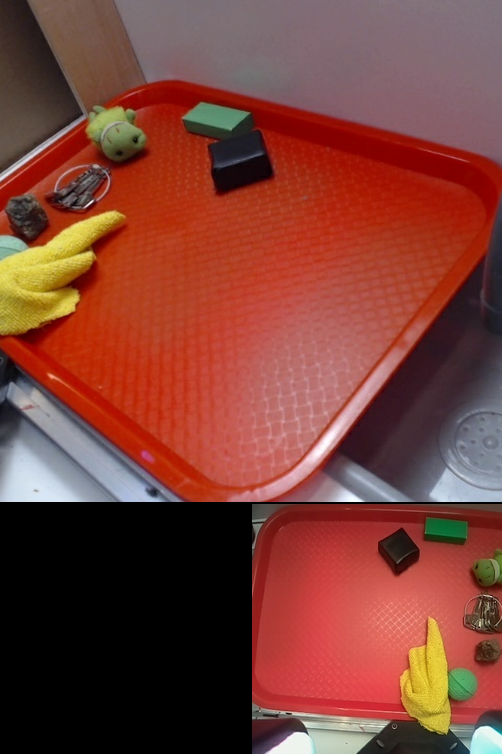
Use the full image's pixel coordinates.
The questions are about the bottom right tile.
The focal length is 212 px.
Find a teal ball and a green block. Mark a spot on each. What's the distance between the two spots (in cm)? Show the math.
Teal ball: pixel (463, 684), depth ≈ 27.9 cm
Green block: pixel (445, 530), depth ≈ 31.9 cm
Offset in the image plane ≈ 23.5 cm
Depth offset = 31.9 - 27.9 = 4.0 cm
Distance = sqrt(offset in the image plane^2 + depth offset^2) = sqrt(23.5^2 + 4.0^2) = 23.8 cm
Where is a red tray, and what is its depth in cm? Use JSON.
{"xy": [318, 659], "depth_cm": 31.7}
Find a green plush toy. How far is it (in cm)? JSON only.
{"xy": [500, 568], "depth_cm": 30.2}
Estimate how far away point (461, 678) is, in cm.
28.1
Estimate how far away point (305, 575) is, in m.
0.329
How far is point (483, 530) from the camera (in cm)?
33.1
